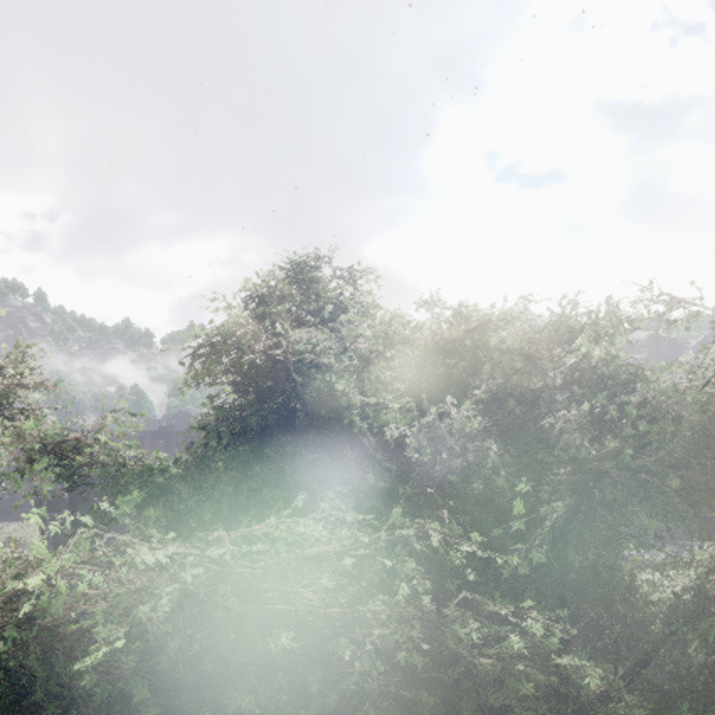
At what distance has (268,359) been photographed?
181 inches

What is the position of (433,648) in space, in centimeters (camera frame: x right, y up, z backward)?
(33, -130, -224)

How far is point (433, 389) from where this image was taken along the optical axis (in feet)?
22.7

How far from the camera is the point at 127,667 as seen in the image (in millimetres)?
1576

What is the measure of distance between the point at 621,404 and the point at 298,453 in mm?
2524

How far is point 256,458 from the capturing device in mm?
3962

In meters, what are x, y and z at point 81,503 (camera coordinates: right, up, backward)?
(-8.38, -4.57, -16.25)

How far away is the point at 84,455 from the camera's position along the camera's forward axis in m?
3.98

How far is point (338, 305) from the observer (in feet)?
27.5

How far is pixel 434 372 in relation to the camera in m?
6.84

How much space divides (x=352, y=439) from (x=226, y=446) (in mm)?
1491

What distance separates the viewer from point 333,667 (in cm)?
221

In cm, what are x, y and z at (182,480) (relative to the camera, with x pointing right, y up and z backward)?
(-113, -82, -346)

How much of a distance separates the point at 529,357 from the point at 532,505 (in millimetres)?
1451

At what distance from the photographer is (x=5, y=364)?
379 inches

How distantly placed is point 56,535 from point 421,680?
1520 centimetres
